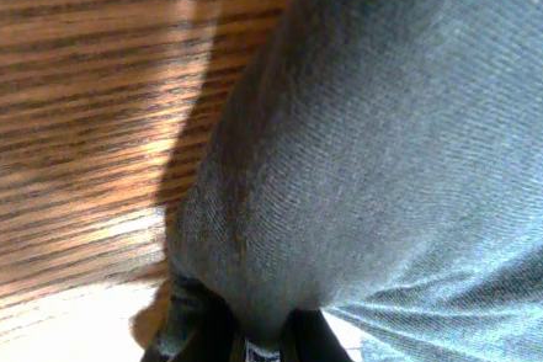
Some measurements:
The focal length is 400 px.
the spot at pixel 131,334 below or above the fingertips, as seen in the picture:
below
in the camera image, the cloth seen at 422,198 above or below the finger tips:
above
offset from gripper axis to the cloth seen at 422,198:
3.6 cm to the right; 2.2 cm up
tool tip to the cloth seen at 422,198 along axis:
0.5 cm
